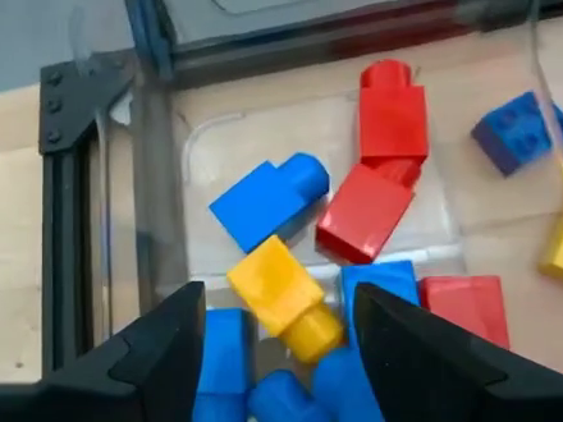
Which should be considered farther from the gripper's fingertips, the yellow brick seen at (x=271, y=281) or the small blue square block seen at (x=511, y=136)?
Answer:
the small blue square block
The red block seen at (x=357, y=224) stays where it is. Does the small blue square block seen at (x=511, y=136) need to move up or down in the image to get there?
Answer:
down
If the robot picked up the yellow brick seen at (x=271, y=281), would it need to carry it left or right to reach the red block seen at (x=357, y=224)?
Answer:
right
